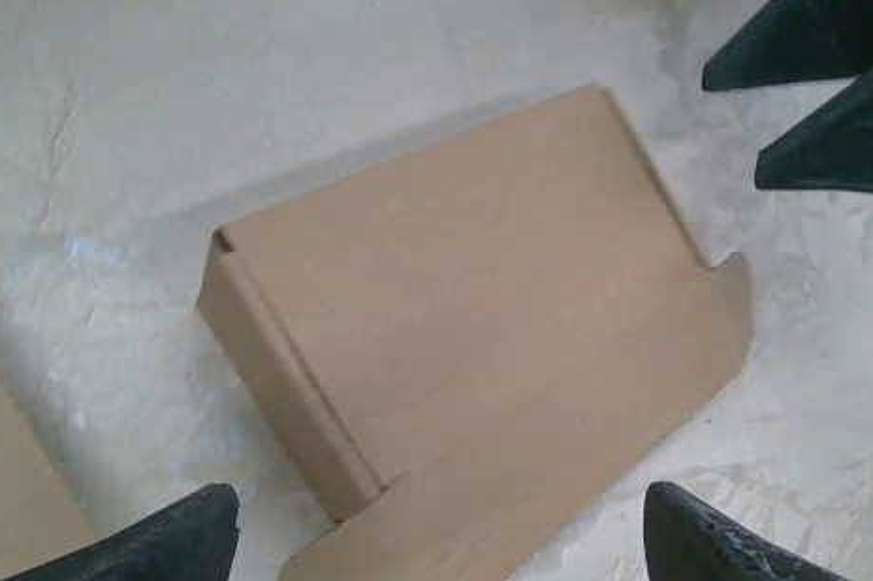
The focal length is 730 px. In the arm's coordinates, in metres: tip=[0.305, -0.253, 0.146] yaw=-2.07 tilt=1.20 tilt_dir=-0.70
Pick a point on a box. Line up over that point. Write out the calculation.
Box: pixel (467, 329)
Going straight down, the gripper lands at: (330, 538)
Error right in the picture ≈ 0.040 m
Error up in the picture ≈ 0.069 m
Picture right, in the arm's axes = (cos(yaw), sin(yaw)) = (cos(-2.07), sin(-2.07)) = (-0.479, -0.878)
Picture up, in the arm's axes = (-sin(yaw), cos(yaw)) = (0.878, -0.479)
Move = error right * picture right + error up * picture up = 0.040 * (-0.479, -0.878) + 0.069 * (0.878, -0.479) = (0.041, -0.068) m
Target = tip + move = (0.305, -0.253) + (0.041, -0.068) = (0.346, -0.321) m
Distance to move = sqrt(0.041^2 + (-0.068)^2) = 0.079 m
Lined up before the move (within 0.02 m)? 0.079 >= 0.02, so no
